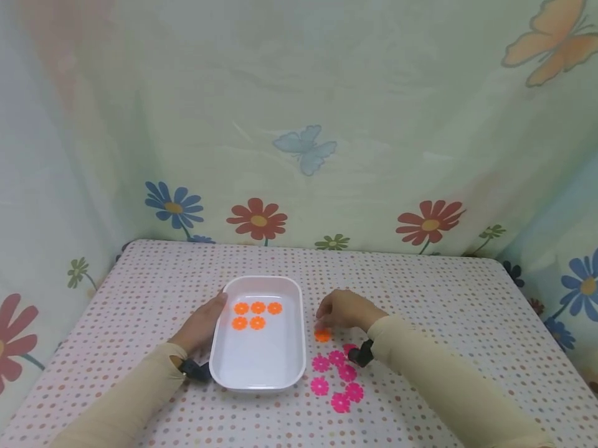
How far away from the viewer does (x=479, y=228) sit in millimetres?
790

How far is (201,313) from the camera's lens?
558mm

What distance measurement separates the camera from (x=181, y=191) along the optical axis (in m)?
0.68

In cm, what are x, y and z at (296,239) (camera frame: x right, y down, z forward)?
(-0.9, 4.6, 79.5)

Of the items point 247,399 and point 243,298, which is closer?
point 247,399

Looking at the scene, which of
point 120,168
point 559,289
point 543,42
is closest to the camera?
point 543,42

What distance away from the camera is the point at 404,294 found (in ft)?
2.35

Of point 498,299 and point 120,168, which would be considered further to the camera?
point 498,299

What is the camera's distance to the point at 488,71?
509mm

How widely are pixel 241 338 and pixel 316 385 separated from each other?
0.569ft

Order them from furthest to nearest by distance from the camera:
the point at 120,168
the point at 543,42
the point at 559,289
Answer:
the point at 559,289, the point at 120,168, the point at 543,42

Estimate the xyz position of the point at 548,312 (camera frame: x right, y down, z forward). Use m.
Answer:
(0.586, 0.231, 0.719)

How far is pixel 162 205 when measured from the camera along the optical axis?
2.341 ft

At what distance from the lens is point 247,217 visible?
2.405ft

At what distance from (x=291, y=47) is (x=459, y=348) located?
69.5cm

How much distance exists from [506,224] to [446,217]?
18.8 centimetres

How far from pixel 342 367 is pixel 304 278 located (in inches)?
9.50

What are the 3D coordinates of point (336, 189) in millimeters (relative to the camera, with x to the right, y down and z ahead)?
(84, -87, 672)

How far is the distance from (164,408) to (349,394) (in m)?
0.32

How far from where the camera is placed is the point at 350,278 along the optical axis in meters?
0.74

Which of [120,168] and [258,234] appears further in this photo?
[258,234]

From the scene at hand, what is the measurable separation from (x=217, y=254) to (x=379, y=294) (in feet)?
1.39

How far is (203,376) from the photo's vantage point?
1.733 ft
